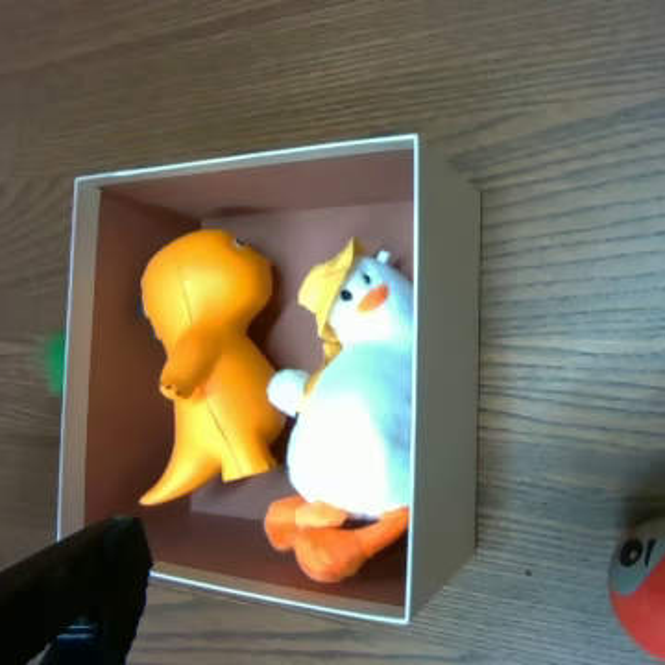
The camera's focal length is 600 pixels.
Operator: To get the red toy more centred, should the arm rotate the camera a bit left?
Robot: no
Operator: If the robot grabbed at the view's centre and missed the red toy, which way should the next attempt move, left or right?
Robot: right
